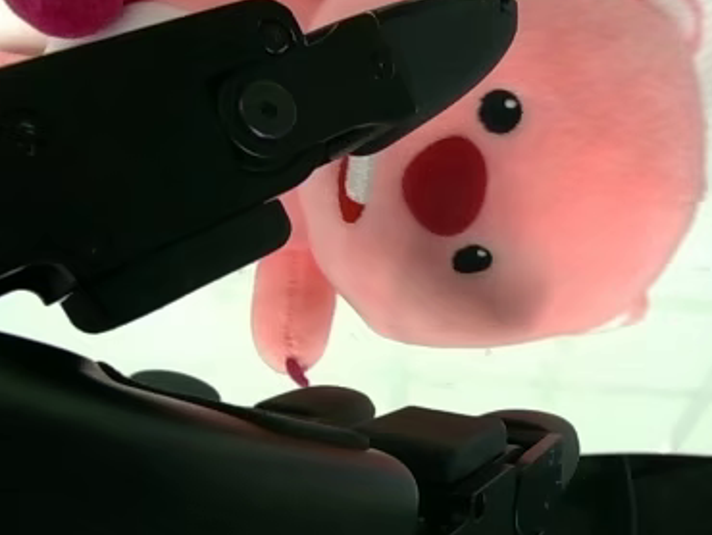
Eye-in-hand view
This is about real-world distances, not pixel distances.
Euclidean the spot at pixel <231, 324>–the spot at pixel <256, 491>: 0.36 m
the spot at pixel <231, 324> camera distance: 0.43 m
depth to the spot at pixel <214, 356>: 0.46 m
